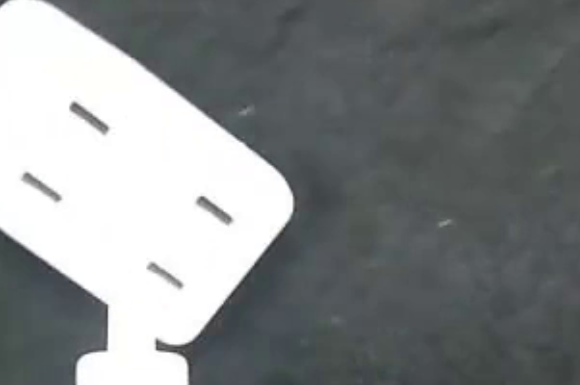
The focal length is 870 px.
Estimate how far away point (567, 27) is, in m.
0.131
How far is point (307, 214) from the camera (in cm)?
14.0
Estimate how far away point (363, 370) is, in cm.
14.8
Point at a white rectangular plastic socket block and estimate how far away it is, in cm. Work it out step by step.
Location: (58, 137)
Edges: (21, 242), (147, 74)
Size in the image = √((147 − 21)² + (242 − 74)²) = 210 px
Actual size ≈ 3.2 cm
Distance from the camera = focal length × actual size / size in the image = 870 × 3.2 / 210 = 13.3 cm
